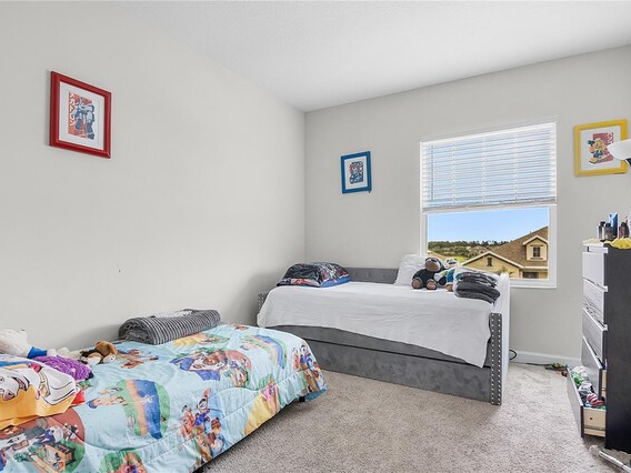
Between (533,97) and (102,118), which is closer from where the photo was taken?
(102,118)

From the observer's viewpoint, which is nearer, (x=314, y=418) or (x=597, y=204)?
(x=314, y=418)

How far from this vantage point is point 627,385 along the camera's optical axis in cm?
179

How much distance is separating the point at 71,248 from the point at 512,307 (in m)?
3.36

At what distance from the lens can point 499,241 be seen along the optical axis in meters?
3.44

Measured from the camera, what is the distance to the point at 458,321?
8.28 feet

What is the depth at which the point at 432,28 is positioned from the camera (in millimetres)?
2640

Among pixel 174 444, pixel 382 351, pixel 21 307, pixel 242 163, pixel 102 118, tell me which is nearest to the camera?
pixel 174 444

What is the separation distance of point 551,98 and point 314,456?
325 cm

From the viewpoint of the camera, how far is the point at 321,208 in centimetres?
427

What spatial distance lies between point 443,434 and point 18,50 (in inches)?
118

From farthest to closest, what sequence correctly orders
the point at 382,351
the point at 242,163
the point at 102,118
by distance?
the point at 242,163
the point at 382,351
the point at 102,118

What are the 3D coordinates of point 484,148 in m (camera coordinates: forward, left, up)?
(3.47, -1.55, 0.81)

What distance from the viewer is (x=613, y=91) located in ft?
9.66

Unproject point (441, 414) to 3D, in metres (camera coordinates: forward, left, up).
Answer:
(2.26, -0.75, -1.07)

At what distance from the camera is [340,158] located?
13.6 feet

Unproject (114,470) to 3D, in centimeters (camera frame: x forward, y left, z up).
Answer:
(133, 71, -83)

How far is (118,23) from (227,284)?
203 cm

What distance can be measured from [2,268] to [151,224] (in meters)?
0.88

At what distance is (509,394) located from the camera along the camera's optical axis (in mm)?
2556

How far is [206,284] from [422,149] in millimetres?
2432

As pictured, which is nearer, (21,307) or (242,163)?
(21,307)

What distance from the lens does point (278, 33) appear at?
2.69 m
